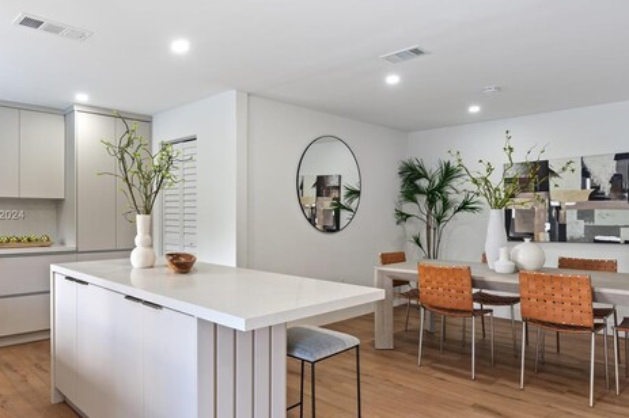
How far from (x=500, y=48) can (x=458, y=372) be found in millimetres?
2464

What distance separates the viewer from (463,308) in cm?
371

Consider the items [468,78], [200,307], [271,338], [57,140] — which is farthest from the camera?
[57,140]

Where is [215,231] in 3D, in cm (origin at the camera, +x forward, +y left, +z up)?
(452, 99, -22)

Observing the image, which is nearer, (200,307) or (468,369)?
(200,307)

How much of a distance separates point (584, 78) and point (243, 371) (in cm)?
380

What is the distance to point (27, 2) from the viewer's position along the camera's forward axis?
2.42 metres

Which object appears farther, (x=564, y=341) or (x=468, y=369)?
(x=564, y=341)

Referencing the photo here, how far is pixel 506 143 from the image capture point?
5.65 metres

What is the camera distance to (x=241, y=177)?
4347 mm

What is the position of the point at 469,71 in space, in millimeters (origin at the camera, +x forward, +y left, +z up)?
(3835, -1247, 1117)

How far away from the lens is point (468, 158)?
19.8ft

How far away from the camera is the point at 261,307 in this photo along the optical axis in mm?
1737

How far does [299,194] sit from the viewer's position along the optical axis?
4998mm

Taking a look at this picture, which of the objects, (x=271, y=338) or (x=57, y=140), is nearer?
(x=271, y=338)

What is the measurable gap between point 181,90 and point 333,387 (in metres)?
2.92

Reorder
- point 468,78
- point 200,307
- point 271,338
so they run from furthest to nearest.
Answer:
1. point 468,78
2. point 271,338
3. point 200,307

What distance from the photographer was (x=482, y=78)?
403cm

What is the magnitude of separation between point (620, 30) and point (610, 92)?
1.76 meters

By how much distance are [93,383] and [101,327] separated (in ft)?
1.14

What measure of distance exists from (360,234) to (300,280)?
11.2ft

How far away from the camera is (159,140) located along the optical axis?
17.1ft

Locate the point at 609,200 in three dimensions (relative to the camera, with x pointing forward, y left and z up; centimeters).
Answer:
(498, -305, 9)
